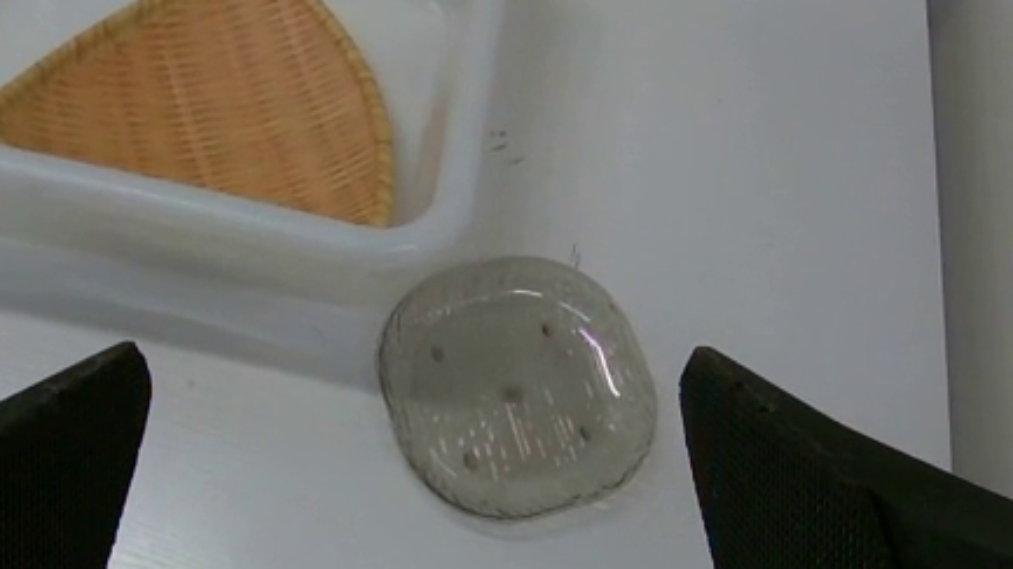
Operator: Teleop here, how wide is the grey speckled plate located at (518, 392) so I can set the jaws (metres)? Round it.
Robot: 0.15 metres.
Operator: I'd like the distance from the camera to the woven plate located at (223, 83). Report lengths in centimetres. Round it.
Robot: 57 centimetres.
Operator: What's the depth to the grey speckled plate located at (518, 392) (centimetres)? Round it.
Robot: 50 centimetres.
